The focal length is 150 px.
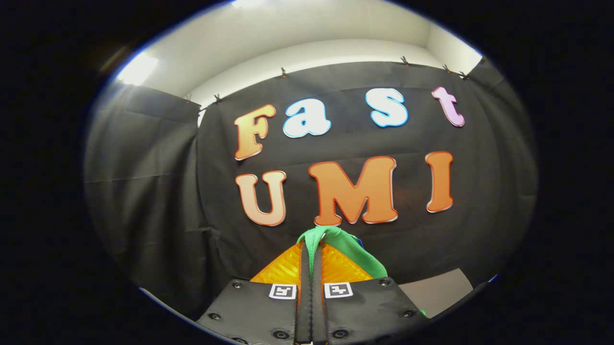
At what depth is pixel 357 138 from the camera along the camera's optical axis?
628 mm

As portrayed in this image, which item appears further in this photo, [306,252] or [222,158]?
[222,158]

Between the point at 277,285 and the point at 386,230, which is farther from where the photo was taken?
the point at 386,230

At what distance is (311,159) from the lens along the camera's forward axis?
0.675 meters

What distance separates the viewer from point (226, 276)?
715 millimetres

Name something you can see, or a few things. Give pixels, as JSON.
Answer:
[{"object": "green cloth", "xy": [352, 249]}, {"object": "bright light", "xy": [138, 68]}]

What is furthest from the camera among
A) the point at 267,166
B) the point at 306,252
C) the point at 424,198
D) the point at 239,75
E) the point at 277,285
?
the point at 239,75

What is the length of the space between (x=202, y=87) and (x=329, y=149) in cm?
165.8

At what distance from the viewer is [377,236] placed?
1.936 feet

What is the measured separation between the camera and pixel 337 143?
65.1 centimetres

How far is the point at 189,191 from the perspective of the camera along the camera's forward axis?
2.268 ft

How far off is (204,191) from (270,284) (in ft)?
3.026

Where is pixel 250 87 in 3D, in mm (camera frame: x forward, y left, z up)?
(802, 402, 668)

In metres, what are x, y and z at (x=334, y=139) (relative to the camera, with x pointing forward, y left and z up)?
(0.659, -0.100, 0.182)

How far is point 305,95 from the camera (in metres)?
0.711

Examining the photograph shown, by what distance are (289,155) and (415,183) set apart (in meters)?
0.580

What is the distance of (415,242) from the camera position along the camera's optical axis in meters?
0.535

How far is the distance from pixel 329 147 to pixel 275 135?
28.4 cm
